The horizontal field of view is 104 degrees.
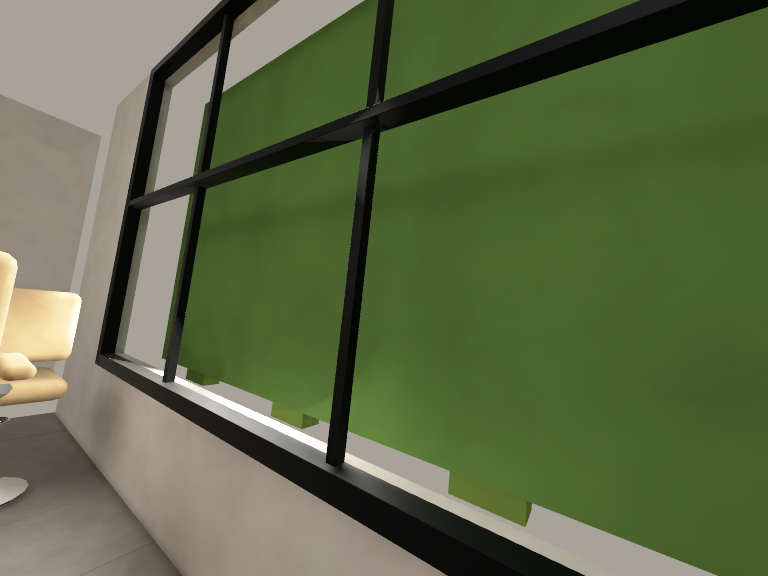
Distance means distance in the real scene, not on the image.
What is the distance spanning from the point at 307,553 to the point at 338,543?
0.141 m

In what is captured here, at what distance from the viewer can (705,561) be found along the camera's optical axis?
704 mm

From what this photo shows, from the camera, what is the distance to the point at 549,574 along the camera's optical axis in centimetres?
56.9

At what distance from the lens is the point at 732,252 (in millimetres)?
749

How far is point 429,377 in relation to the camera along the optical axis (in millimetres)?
1148

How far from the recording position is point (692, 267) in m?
0.785

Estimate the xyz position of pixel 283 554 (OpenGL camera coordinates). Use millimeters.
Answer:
(-323, -856, -971)

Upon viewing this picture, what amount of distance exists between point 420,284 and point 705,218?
0.832m

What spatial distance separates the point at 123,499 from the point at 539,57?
2682 mm

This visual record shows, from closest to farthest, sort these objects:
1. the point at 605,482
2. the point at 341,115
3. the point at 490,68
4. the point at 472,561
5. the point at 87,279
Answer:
the point at 472,561
the point at 490,68
the point at 605,482
the point at 341,115
the point at 87,279

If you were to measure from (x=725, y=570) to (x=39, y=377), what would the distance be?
112.46 inches

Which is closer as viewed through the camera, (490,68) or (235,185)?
(490,68)

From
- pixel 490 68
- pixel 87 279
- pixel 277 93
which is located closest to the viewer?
pixel 490 68

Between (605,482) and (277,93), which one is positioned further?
(277,93)

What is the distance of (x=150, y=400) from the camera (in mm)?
1673

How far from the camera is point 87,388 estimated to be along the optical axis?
231.9 cm

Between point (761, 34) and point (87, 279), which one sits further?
point (87, 279)

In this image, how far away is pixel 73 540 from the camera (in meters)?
1.391

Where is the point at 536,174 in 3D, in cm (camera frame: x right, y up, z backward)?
(52.1, 38.8, -103.3)

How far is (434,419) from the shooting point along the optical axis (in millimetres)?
1114

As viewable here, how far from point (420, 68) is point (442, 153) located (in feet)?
1.536

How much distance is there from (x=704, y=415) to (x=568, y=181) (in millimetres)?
721

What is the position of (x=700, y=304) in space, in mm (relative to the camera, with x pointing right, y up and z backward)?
(803, -42, -767)
